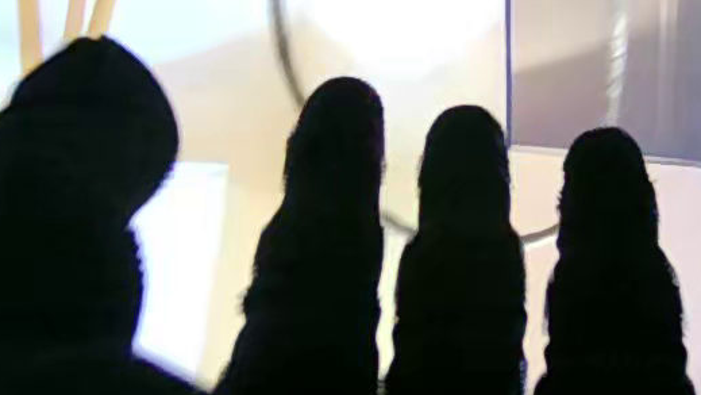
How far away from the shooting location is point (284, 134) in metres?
0.554

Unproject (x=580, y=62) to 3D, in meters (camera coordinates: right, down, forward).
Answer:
(0.162, -0.094, 0.497)

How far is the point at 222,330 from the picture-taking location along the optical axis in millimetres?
582

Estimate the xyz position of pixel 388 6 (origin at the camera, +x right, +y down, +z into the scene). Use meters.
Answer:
(0.028, -0.138, 0.519)

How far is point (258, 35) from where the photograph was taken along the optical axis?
21.39 inches

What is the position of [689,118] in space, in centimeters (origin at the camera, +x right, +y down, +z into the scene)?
(23.6, -5.5, 48.8)

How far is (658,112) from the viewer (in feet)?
1.615

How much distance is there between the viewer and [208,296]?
0.580m

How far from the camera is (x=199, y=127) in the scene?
0.564 meters

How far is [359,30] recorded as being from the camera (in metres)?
0.527

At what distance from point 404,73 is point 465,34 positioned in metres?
0.052

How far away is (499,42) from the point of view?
508 millimetres

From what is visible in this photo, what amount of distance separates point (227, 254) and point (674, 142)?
1.106ft

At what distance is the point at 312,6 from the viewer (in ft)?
1.739
